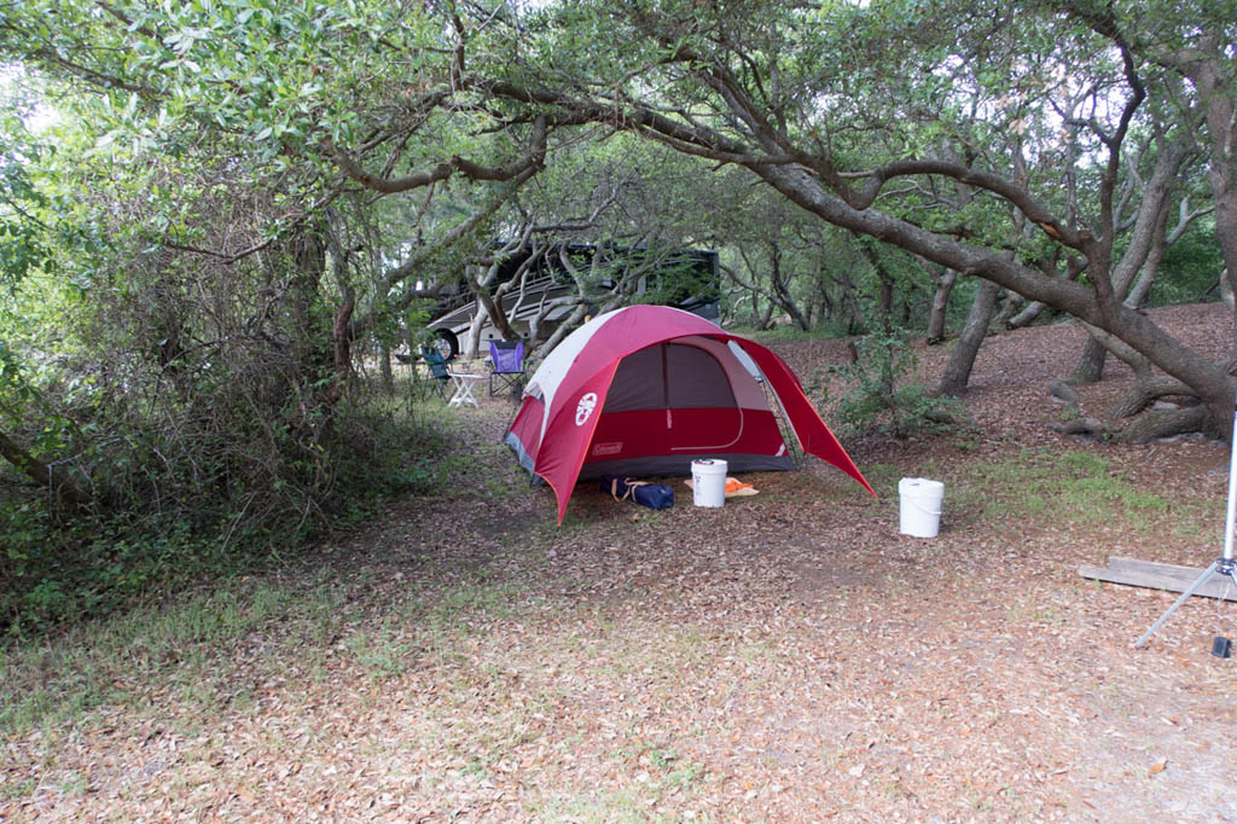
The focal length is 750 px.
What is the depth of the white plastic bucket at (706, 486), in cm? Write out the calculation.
Edges: (708, 458), (708, 508)
Actual span ≈ 36.9 cm
Span in pixels = 508 − 458 = 50 px
Depth = focal length × actual span ÷ span in pixels = 750 × 36.9 ÷ 50 = 553.5 cm
